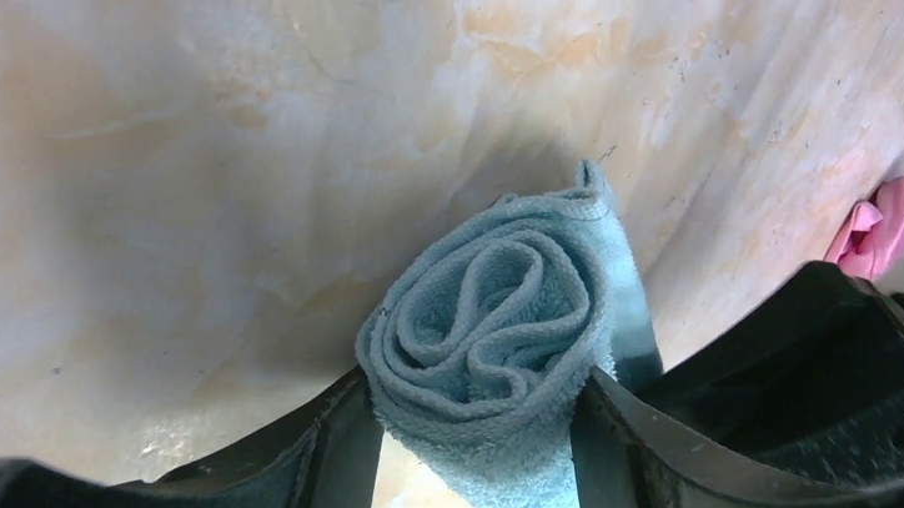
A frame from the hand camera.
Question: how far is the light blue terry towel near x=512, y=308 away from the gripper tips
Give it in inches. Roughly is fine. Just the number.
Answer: 1

